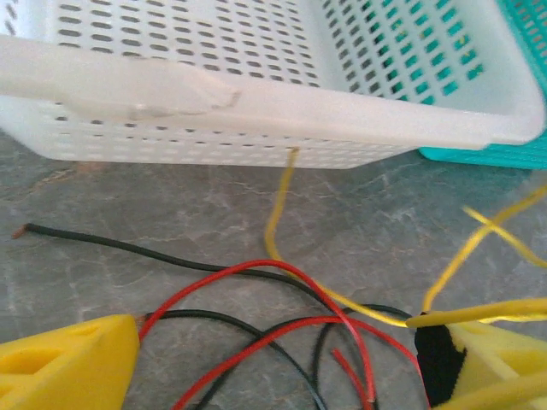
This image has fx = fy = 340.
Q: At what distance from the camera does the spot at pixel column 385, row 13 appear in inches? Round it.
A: 9
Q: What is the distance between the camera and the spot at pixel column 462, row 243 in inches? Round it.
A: 10
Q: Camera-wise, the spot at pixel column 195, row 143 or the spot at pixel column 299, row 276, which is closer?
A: spot at pixel column 195, row 143
